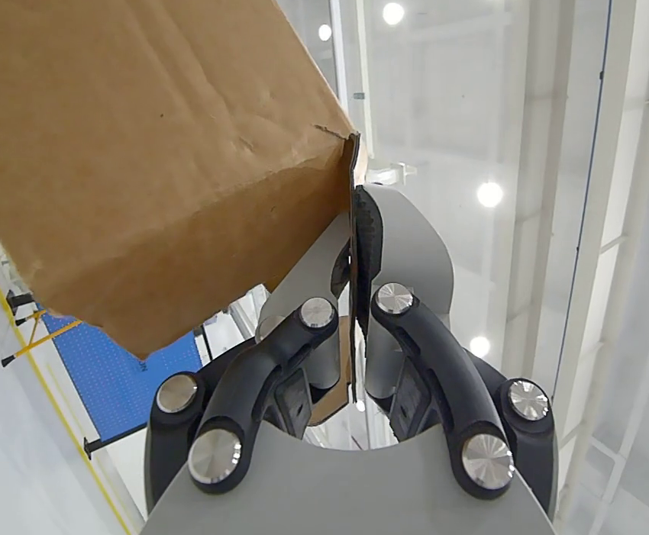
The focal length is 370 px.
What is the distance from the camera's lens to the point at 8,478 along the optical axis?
78.14 inches

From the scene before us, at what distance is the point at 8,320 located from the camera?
2473 mm

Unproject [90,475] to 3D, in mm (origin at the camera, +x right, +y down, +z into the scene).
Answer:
(-1771, 1559, 3111)

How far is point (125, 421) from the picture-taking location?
325.6 cm

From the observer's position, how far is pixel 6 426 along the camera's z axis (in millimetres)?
2122

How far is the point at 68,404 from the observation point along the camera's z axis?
3.02 metres

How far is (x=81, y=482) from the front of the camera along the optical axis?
288.6cm

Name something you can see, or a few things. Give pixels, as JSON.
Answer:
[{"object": "carton", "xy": [98, 83]}]

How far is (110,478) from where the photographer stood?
3.39 meters

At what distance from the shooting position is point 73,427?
302.9 centimetres
